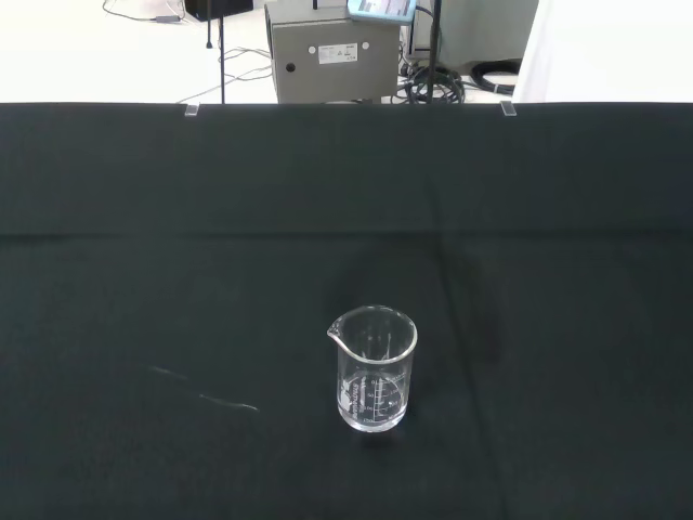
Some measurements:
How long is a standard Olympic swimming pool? An Olympic swimming pool is 50 metres long.
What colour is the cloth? Black
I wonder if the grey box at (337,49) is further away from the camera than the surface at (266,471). Yes
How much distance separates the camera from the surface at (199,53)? ~270.5 cm
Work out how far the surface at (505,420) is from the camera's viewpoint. ~60.6 cm
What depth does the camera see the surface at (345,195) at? ~87.5 cm
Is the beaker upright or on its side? Upright
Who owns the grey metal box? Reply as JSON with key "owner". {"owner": "can't tell from the photo"}
